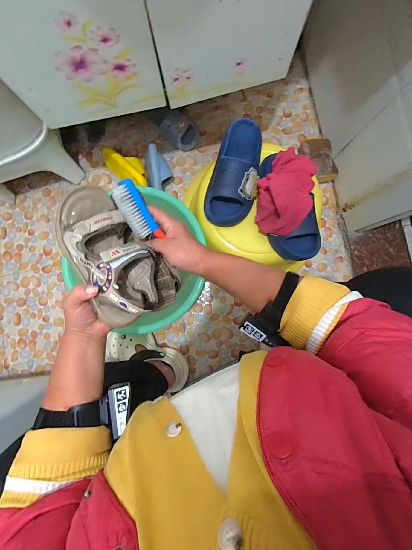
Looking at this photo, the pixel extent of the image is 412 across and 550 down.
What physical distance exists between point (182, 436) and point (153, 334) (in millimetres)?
550

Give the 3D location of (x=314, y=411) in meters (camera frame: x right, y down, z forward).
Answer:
(0.081, 0.102, 0.171)

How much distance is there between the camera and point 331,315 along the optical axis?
0.279 meters

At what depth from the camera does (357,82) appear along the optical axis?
0.587 metres

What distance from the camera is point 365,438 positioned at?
0.146 m

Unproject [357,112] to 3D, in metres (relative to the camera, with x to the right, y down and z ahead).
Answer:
(0.403, -0.431, 0.605)

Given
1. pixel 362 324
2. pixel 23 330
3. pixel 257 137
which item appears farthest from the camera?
pixel 23 330

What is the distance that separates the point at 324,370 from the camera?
206mm

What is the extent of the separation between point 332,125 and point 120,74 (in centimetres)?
62.7

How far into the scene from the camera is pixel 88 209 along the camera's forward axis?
34.6 centimetres

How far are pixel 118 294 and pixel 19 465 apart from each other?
8.79 inches

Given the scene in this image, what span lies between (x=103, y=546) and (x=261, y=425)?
0.134 m

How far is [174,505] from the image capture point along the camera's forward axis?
16.7cm

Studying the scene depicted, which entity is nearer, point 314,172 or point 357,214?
point 314,172

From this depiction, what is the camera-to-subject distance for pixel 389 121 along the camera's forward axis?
20.24 inches

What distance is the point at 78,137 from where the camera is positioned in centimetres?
80.1

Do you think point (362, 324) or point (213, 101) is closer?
point (362, 324)

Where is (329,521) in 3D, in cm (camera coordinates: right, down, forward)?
(6.8, 13.6, 12.5)

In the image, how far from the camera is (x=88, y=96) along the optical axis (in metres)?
0.465

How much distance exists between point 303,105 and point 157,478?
3.295 feet

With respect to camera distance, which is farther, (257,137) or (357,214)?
(357,214)

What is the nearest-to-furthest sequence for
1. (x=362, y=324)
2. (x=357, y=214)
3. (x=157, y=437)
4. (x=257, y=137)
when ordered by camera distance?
(x=157, y=437)
(x=362, y=324)
(x=257, y=137)
(x=357, y=214)

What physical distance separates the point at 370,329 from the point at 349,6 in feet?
2.678
